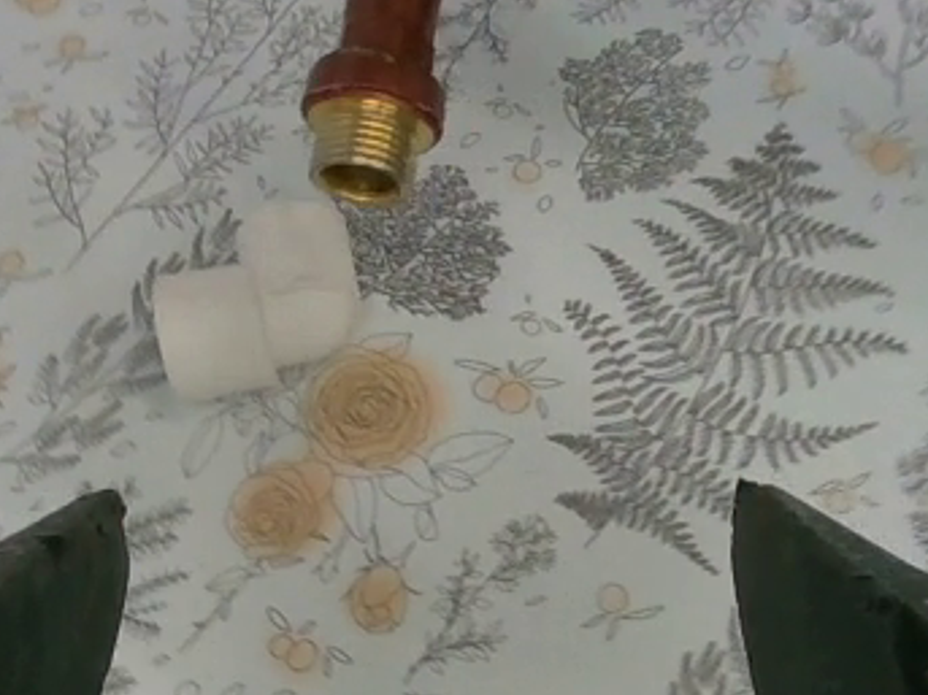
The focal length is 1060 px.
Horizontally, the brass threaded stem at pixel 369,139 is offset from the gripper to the left.
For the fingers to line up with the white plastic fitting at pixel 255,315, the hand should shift 5.0 centimetres to the left.
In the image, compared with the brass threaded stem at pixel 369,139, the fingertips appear lower.
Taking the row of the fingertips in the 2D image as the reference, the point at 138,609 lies below it.
